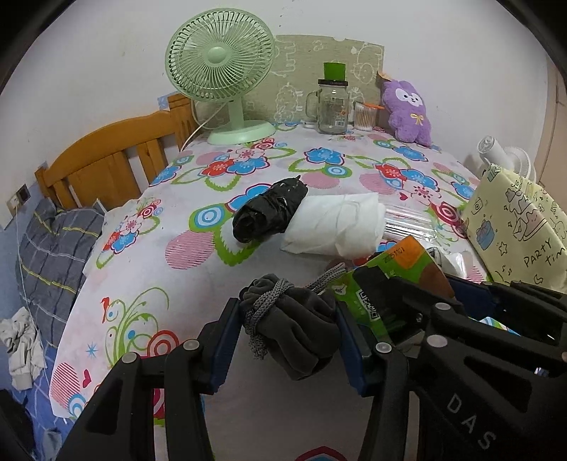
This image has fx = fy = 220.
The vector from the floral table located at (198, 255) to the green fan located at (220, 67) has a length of 346 millimetres.
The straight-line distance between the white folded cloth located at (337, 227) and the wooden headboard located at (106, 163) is 836 millimetres.
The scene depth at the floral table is 202 millimetres.
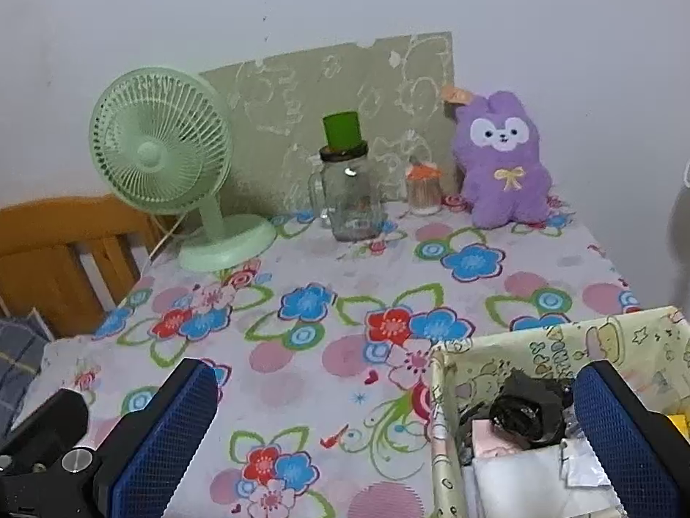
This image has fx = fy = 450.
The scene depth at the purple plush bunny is 638 millimetres.
